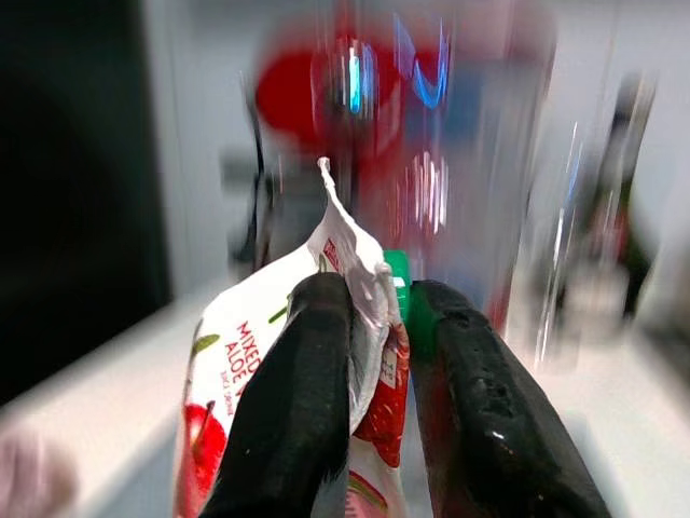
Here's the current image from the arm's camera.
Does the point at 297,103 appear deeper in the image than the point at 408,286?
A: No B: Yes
B

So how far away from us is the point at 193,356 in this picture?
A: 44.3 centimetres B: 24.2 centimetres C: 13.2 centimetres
C

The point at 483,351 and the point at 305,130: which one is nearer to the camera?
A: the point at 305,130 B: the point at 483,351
B

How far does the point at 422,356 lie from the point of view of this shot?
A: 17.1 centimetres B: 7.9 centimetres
B

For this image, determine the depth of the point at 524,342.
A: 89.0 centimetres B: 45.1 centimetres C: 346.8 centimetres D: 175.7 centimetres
B

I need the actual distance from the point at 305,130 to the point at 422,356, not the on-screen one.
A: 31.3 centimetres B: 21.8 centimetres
A

